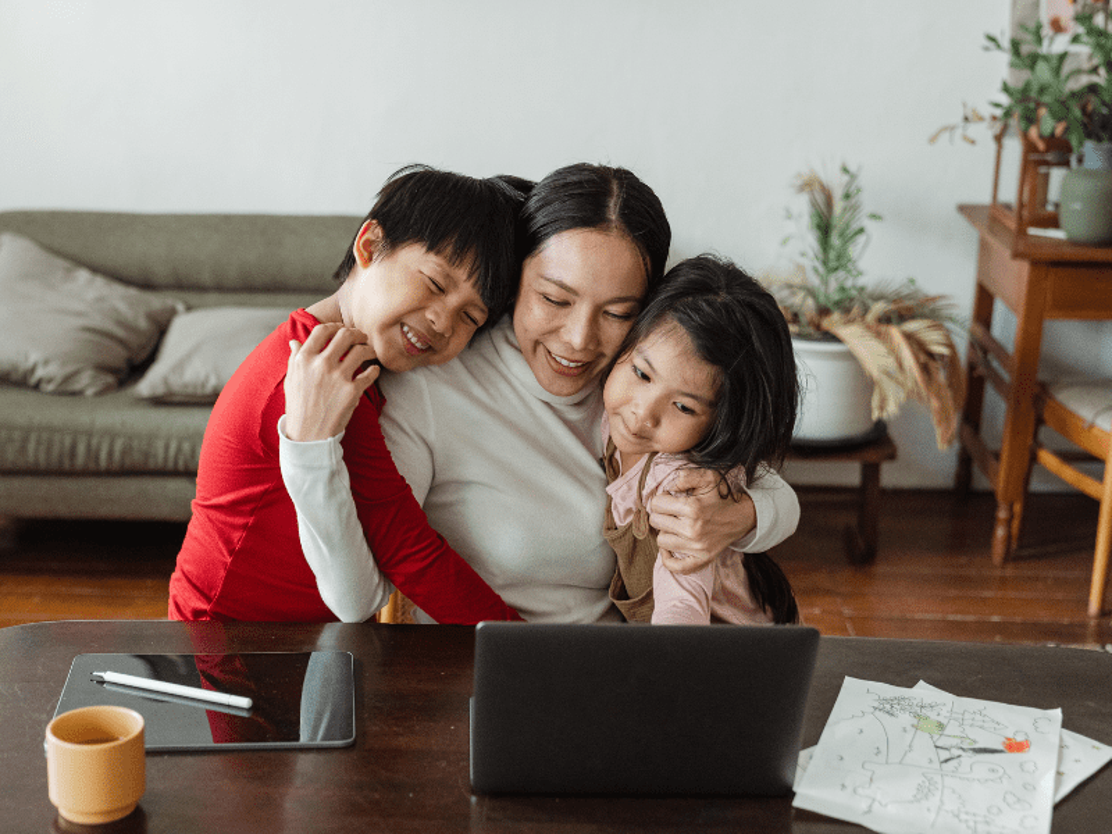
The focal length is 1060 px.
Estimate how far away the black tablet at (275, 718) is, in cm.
104.2
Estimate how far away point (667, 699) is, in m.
0.87
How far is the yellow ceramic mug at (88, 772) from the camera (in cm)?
84.5
